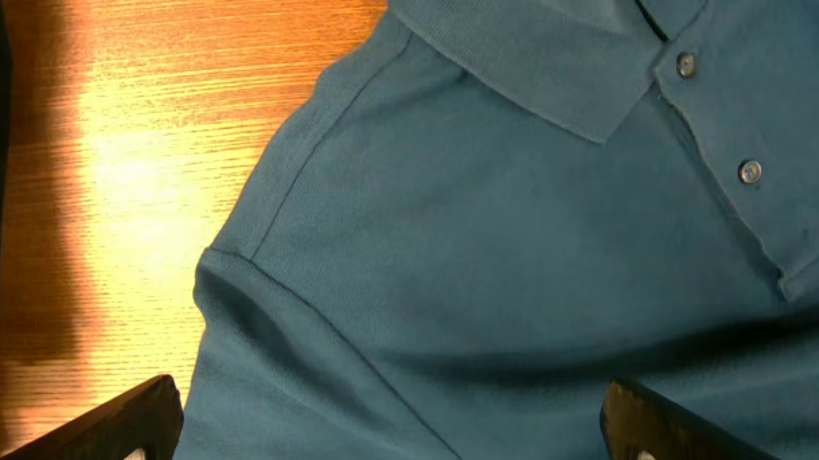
Which side of the button at x=751, y=167, right or left as the camera sees it, would you poke so that it slides closer to the collar at x=562, y=53?
Answer:
Right.
If the hand sits mid-frame, which side of it, left or right, has less room to spare because of the button at x=751, y=167?
Answer:
Right.
